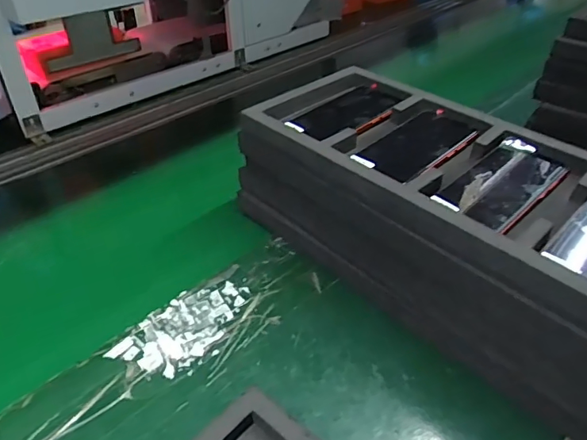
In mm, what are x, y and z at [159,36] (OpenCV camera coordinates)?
(-335, -459, 1191)

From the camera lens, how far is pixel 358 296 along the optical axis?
1.877 feet

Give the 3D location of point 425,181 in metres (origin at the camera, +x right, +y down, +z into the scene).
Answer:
(0.135, -0.039, 0.493)

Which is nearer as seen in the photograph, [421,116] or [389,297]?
[389,297]

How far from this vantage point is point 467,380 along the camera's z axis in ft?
1.589

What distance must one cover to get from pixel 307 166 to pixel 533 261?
0.260 m

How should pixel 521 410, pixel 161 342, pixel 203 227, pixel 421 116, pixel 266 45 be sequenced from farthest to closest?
pixel 266 45 > pixel 203 227 > pixel 421 116 > pixel 161 342 > pixel 521 410

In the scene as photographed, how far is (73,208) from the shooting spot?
1.052 m

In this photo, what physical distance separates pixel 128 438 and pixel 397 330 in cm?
29.1

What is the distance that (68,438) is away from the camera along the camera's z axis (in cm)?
43.5

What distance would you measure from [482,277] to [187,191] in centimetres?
70.9

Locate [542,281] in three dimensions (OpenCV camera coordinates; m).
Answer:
(0.202, 0.049, 0.392)

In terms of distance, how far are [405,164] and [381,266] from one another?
116 millimetres

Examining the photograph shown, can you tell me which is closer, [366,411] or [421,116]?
[366,411]

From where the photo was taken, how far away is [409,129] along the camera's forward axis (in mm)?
611

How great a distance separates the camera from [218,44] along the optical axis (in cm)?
117.7

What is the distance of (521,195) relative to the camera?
19.37 inches

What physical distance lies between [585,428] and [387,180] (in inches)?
10.97

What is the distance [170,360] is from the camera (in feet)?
1.652

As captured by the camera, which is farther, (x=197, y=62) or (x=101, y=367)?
(x=197, y=62)

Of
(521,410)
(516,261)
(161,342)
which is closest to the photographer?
(516,261)

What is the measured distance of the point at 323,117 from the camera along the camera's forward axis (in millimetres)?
619

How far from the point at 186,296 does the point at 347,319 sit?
19.2 centimetres
